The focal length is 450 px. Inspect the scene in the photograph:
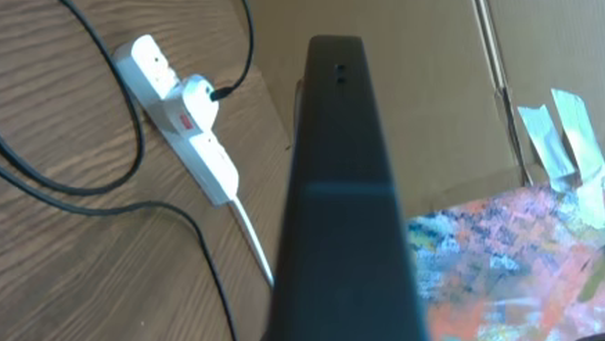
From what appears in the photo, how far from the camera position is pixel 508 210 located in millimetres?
955

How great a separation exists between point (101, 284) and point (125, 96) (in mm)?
189

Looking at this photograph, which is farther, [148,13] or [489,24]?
[489,24]

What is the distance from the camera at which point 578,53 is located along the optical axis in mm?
814

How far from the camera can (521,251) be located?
99.1 centimetres

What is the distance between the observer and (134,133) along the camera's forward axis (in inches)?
17.46

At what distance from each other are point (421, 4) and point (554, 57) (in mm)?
274

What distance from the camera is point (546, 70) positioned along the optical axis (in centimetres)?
83.4

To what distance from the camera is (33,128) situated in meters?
0.332

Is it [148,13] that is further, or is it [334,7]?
[334,7]

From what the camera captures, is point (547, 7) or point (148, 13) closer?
point (148, 13)

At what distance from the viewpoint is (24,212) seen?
0.994 feet

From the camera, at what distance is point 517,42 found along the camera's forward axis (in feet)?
2.701

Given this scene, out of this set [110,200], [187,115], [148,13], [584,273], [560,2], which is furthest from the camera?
[584,273]

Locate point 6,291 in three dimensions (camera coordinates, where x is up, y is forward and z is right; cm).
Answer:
(-7.2, 27.4, -17.4)

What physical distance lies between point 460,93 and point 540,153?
0.703 feet

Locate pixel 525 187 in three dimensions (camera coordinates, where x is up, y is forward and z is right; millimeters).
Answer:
(-37, 930, 477)

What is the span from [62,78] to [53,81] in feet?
0.039

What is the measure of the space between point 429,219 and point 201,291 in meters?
0.650

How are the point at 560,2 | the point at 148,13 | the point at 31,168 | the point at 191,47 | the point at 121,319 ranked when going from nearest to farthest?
the point at 31,168 < the point at 121,319 < the point at 148,13 < the point at 191,47 < the point at 560,2

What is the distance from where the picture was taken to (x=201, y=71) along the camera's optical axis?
63.8 cm

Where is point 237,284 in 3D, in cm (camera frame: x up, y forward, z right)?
(-13.6, 54.1, -7.6)

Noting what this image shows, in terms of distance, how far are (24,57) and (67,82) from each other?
0.129 ft
